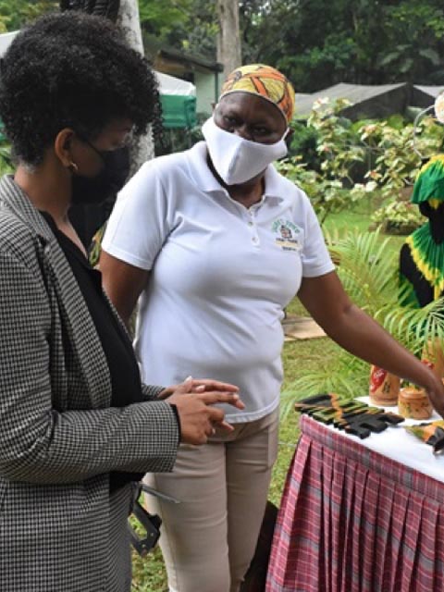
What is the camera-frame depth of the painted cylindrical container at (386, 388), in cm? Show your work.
Edges: (381, 368), (381, 406)
Physical size across the view ≈ 10.7 cm
Size in the image = 406 - 368 = 38 px
Focal length ≈ 780 px
Distance = focal length × physical size / size in the image = 780 × 10.7 / 38 = 219.6 cm
